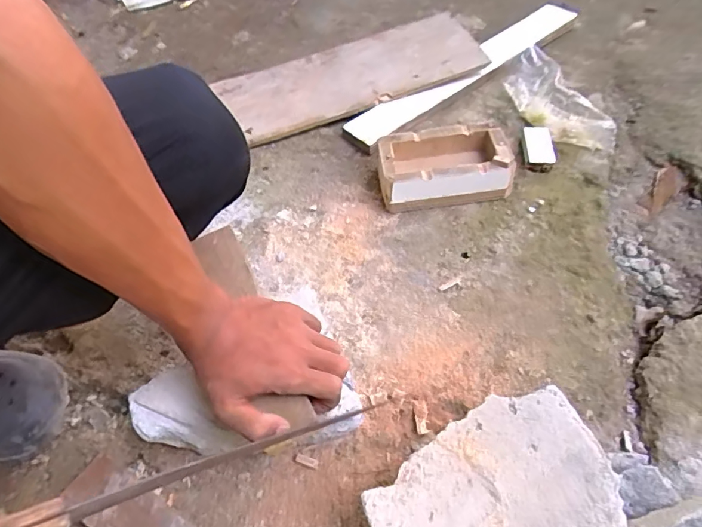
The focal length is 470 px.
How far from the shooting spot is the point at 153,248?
277 mm

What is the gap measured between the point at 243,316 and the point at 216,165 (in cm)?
12.6

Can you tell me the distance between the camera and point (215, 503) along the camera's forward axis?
444 millimetres

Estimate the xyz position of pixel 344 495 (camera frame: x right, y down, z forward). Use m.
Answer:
(-0.006, 0.215, 0.434)

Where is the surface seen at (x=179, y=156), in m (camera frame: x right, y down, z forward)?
(-0.115, -0.071, 0.314)

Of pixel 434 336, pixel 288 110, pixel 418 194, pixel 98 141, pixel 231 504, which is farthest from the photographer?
pixel 288 110

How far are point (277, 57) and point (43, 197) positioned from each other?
2.520ft

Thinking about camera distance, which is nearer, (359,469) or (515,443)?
(515,443)

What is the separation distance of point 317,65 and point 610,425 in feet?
2.216

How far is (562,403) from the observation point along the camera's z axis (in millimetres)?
398

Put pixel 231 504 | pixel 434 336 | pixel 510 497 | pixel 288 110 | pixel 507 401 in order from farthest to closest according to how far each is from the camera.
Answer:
pixel 288 110, pixel 434 336, pixel 231 504, pixel 507 401, pixel 510 497

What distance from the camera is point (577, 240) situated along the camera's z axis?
1.944 ft

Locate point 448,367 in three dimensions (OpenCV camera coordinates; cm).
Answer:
(10.3, 11.1, 49.7)

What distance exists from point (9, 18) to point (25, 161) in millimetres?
56

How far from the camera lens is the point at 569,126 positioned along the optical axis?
675 mm

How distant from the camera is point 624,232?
25.32 inches

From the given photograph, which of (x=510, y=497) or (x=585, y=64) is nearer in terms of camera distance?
(x=510, y=497)

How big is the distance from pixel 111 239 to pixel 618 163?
0.698m

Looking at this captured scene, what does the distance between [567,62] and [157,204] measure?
801mm

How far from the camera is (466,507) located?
35.5 centimetres

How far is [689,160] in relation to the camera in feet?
2.215

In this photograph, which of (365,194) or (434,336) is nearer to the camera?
(434,336)

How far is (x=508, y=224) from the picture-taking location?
0.602 metres
